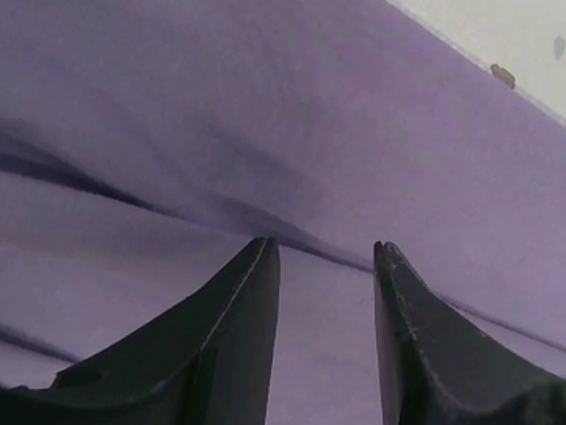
Measure how far the lavender cloth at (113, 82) is from the gripper's fingertips. In inches, please.
3 inches

